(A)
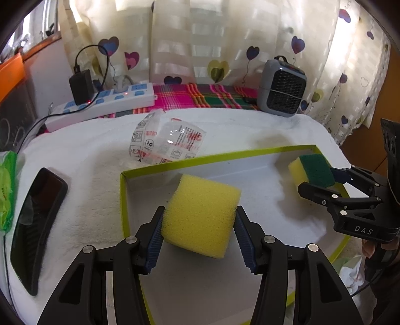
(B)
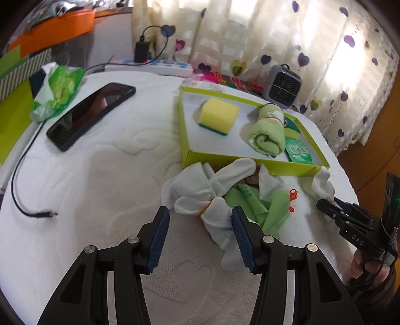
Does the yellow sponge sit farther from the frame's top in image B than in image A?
no
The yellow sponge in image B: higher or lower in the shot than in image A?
higher
